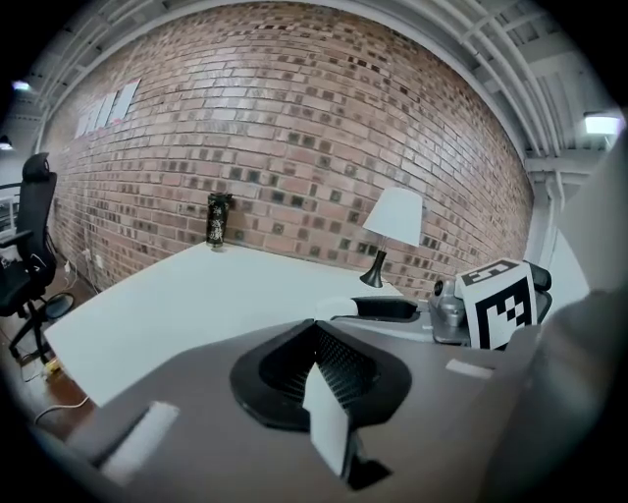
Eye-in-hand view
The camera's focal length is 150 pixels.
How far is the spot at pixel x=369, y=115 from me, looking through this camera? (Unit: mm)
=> 497
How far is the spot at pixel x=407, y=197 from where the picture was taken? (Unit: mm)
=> 424
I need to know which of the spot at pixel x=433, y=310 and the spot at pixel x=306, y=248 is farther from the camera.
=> spot at pixel x=306, y=248
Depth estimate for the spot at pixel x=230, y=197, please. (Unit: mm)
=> 489
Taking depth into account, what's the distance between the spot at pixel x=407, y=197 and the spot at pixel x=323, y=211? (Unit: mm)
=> 316
